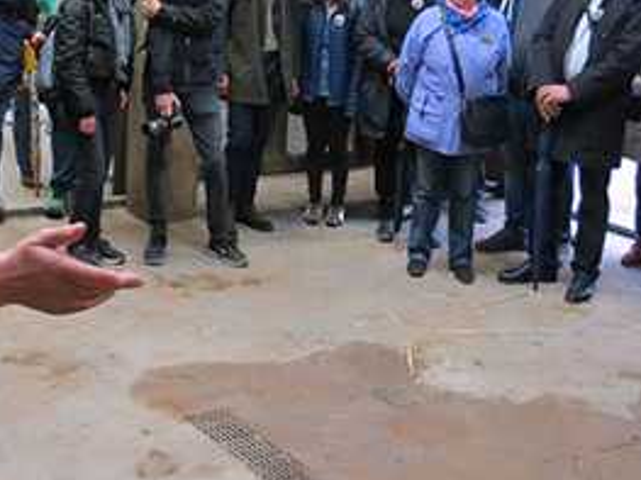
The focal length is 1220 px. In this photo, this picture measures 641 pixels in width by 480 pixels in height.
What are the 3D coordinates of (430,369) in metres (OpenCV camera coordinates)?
(0.38, 0.45, 4.47)

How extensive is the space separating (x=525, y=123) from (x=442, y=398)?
192 centimetres

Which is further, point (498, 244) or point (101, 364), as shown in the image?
point (498, 244)

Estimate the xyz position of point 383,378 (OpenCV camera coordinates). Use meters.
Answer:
(0.21, 0.47, 4.34)

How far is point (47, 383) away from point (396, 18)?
2.78 m

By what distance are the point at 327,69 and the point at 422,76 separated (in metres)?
0.78

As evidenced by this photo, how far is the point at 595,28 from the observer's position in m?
5.13

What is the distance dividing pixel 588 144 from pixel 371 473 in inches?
83.9

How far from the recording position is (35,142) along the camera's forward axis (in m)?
6.37

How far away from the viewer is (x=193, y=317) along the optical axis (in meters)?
4.77

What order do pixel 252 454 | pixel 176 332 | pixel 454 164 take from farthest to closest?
pixel 454 164 → pixel 176 332 → pixel 252 454

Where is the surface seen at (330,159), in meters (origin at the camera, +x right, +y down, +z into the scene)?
(0.05, -0.43, 6.53)

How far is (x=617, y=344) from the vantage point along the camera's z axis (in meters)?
4.86

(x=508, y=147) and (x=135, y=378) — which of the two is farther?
(x=508, y=147)

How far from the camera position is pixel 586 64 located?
516cm

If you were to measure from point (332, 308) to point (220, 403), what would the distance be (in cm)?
111

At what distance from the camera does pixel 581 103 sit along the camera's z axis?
16.9 feet

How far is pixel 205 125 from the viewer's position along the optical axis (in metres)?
5.51

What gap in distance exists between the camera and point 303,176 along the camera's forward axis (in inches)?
286

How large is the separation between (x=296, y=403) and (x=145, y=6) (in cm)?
209

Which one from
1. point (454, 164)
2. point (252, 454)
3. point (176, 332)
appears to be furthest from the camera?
point (454, 164)

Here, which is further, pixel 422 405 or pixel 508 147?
pixel 508 147

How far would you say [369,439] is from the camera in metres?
3.86
